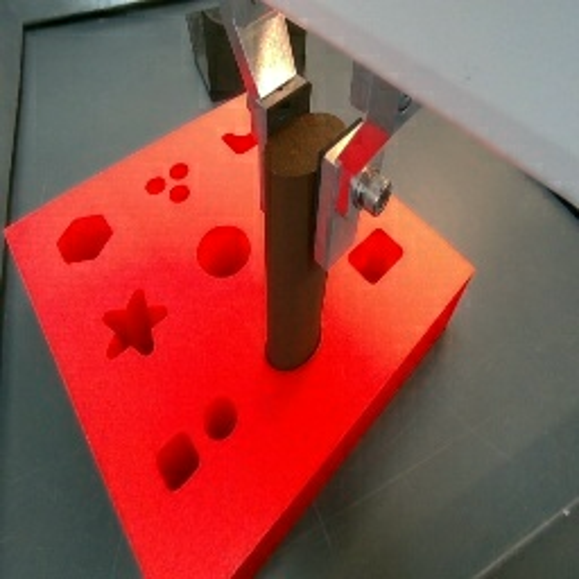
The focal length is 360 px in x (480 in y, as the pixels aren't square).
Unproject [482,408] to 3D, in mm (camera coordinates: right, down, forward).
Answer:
(137, 60, 240)

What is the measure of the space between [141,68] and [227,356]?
0.377 meters

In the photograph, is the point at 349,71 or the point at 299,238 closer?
the point at 299,238

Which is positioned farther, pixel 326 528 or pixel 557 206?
pixel 557 206

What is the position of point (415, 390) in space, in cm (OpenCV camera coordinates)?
(9.2, 5.1, 24.6)

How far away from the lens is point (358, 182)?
0.343 ft

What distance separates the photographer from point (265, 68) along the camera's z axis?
11.9cm

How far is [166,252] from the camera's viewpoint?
0.235m

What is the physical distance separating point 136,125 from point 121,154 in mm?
41

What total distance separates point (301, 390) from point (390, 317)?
6.5 centimetres

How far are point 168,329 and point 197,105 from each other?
0.273 meters

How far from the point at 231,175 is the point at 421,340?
16.3cm

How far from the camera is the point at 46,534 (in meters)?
0.200

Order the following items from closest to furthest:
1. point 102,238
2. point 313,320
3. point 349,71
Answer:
point 313,320 → point 102,238 → point 349,71

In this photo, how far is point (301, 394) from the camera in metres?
0.190

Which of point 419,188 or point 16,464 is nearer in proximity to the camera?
point 16,464

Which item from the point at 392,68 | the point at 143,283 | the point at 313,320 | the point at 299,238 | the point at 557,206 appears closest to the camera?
the point at 392,68

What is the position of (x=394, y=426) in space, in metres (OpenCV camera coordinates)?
(0.074, 0.067, 0.234)

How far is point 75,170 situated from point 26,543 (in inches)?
10.16

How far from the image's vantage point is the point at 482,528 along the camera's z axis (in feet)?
0.674

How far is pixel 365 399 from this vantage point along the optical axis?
0.190 meters

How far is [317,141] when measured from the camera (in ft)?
0.415

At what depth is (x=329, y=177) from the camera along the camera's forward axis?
11.0 cm
